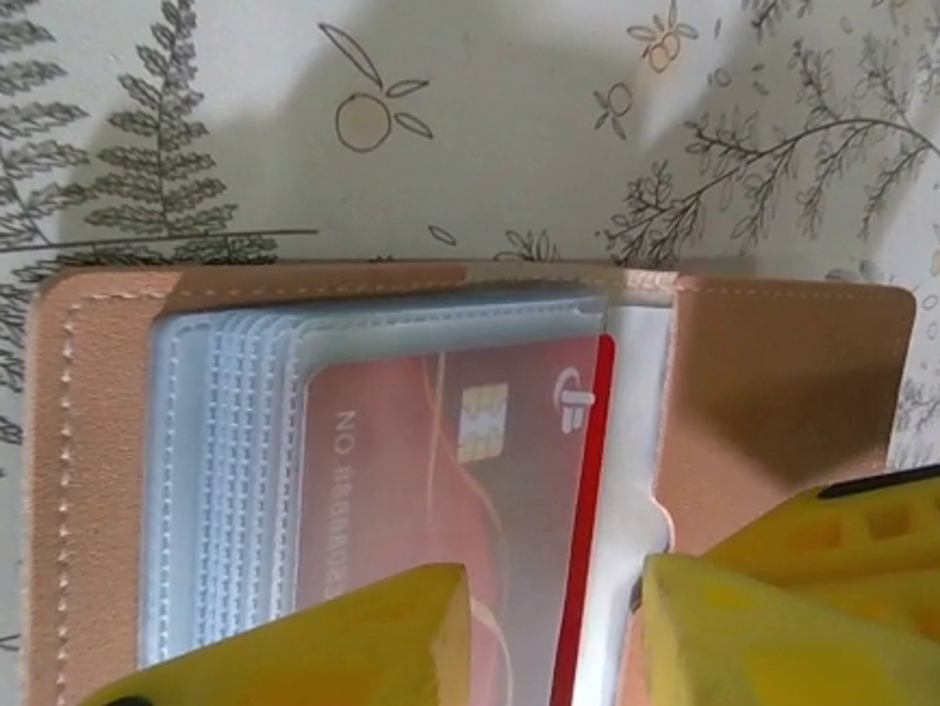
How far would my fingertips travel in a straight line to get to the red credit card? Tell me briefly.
The gap is 1.2 in.
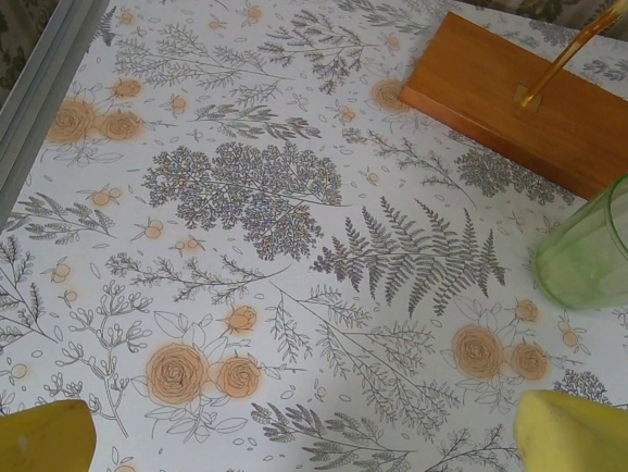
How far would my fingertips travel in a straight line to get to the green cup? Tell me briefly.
The gap is 10.8 in.
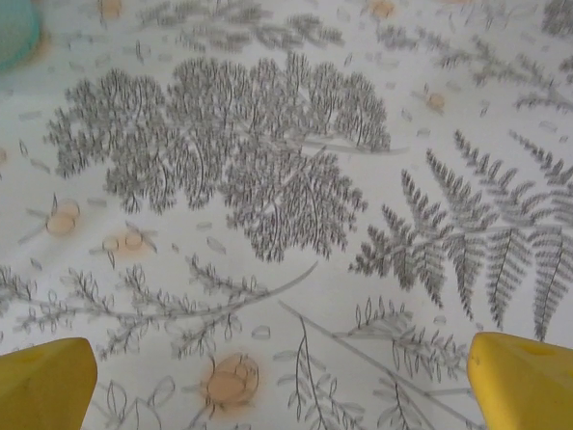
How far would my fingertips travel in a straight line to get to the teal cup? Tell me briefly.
The gap is 6.8 in.
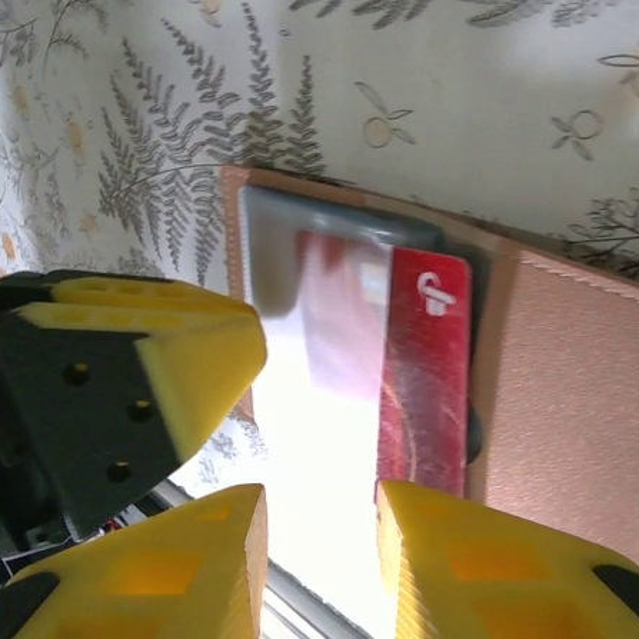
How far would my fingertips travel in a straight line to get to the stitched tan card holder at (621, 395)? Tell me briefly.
The gap is 2.7 in.
